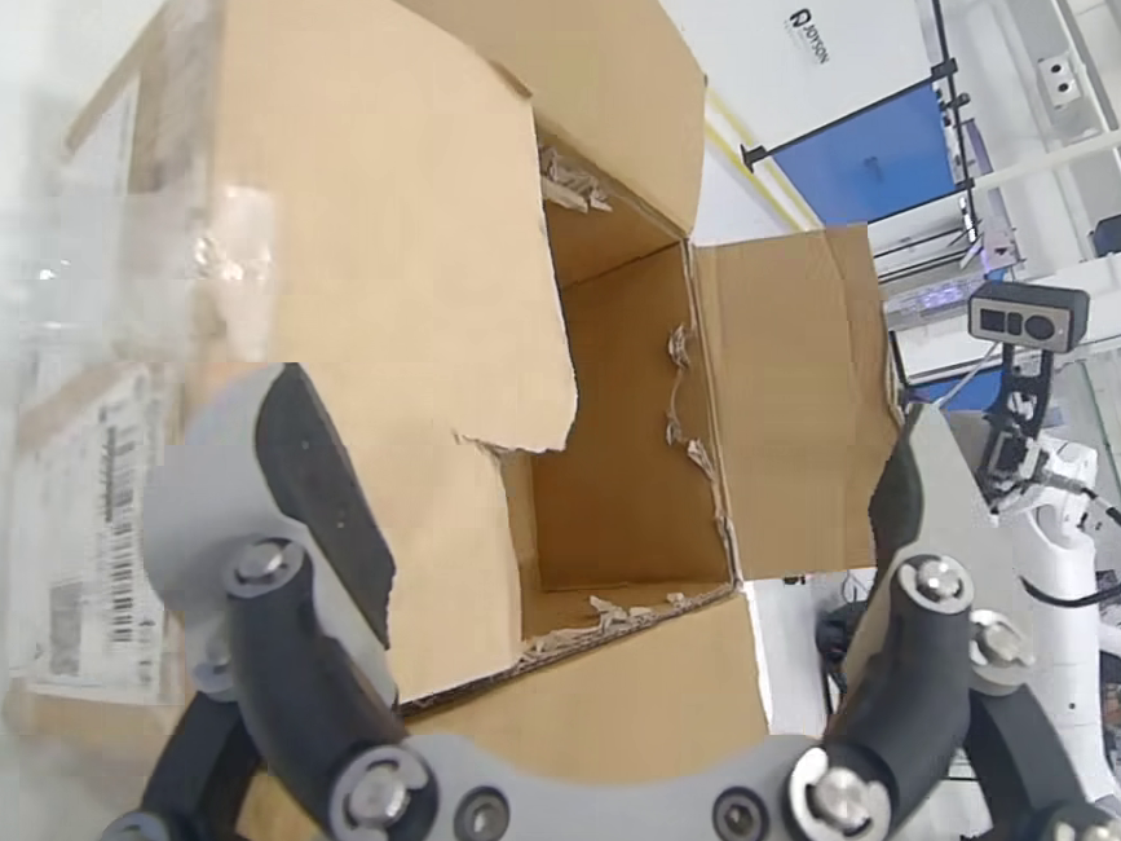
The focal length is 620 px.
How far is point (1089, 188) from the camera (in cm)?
500.6
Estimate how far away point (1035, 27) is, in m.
4.771
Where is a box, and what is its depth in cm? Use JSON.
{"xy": [400, 148], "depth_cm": 20.2}
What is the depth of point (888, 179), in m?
3.766
